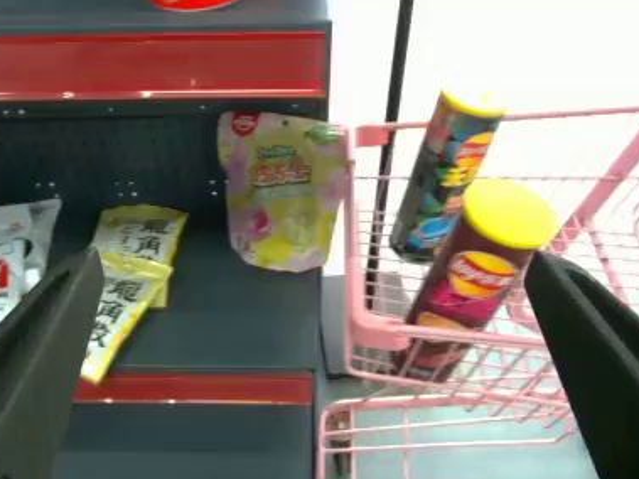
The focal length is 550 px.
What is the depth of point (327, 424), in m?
1.038
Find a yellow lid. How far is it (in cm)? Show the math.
Position in the image: (510, 213)
Edges: (466, 192), (552, 235)
Apparent span = sqrt((552 - 466)^2 + (235 - 192)^2) = 96 px
True span: about 6.8 cm
Depth = focal length * true span / apparent span = 550 * 6.8 / 96 = 39.0 cm
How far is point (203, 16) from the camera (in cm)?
35.9
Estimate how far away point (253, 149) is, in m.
0.699
